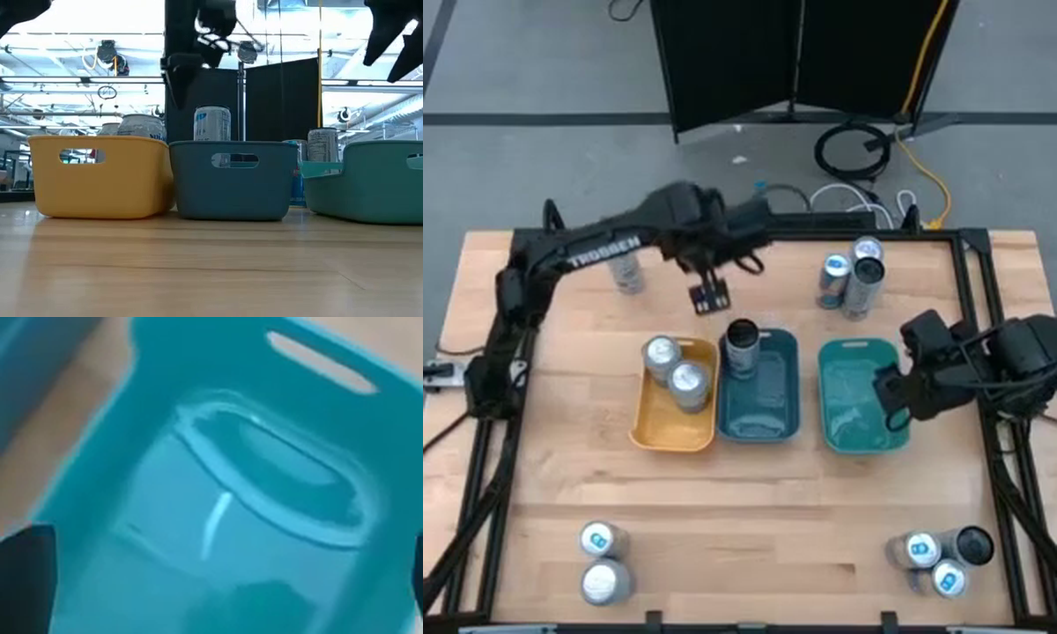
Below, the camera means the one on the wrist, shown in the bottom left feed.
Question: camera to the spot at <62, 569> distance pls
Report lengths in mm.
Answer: 302 mm.

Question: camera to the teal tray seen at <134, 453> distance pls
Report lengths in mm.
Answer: 308 mm.

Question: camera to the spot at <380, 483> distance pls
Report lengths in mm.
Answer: 298 mm.

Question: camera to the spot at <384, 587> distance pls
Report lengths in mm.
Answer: 267 mm.

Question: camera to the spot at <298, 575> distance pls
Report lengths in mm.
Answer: 297 mm.

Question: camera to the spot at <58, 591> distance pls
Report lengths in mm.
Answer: 306 mm.

